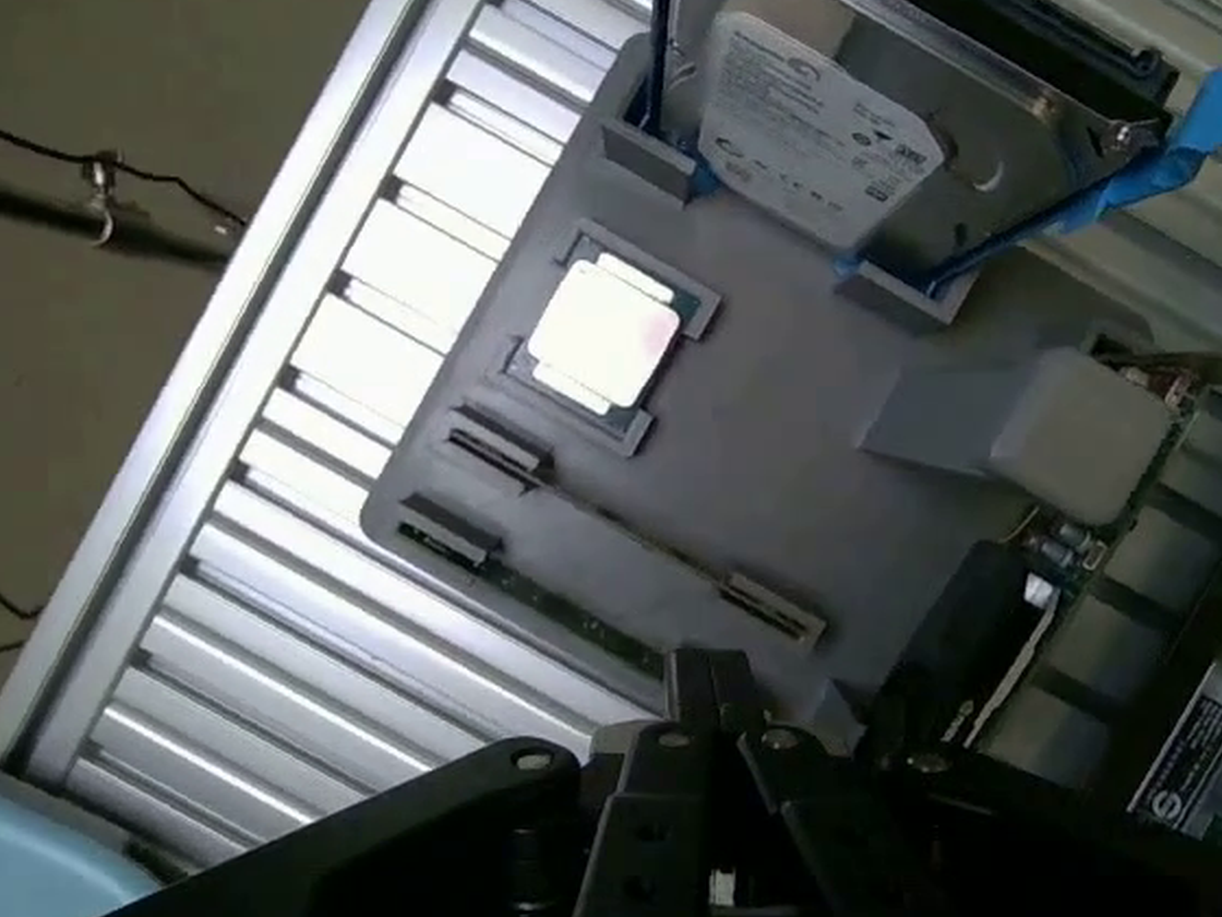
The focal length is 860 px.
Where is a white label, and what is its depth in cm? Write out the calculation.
Location: (808, 143)
Edges: (709, 81), (904, 197)
Span in the image = sqrt((904 - 709)**2 + (197 - 81)**2) = 227 px
Real span ~ 5.9 cm
Distance = focal length * real span / span in the image = 860 * 5.9 / 227 = 22.4 cm
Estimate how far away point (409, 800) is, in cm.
9.3
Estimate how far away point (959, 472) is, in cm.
20.4
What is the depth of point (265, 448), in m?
0.320
